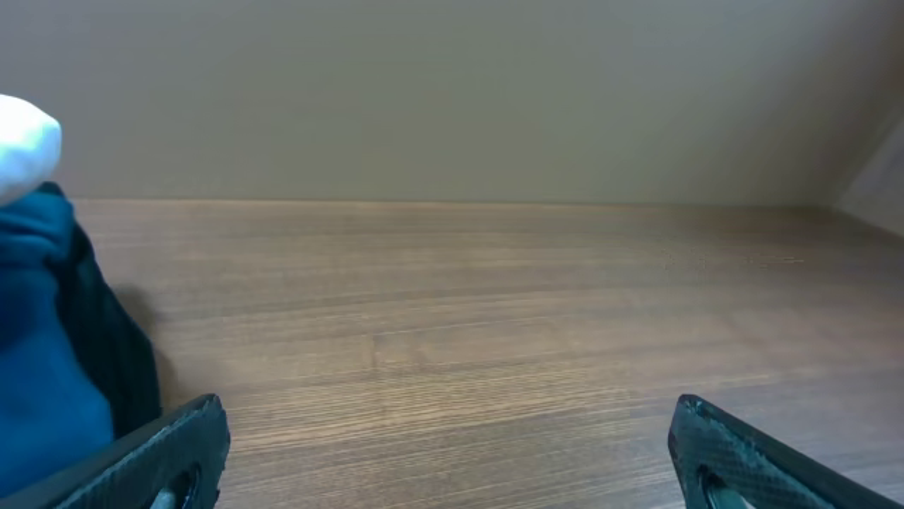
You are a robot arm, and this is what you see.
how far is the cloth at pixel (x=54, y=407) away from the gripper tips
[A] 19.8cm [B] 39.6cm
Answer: [A] 19.8cm
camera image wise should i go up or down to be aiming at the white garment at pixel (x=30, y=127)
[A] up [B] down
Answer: [A] up
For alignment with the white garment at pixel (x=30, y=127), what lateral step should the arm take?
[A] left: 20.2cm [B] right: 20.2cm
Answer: [A] left: 20.2cm
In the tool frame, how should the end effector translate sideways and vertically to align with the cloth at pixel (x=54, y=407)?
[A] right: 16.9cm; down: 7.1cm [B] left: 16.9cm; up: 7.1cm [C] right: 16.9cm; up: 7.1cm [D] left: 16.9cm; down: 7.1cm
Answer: [D] left: 16.9cm; down: 7.1cm
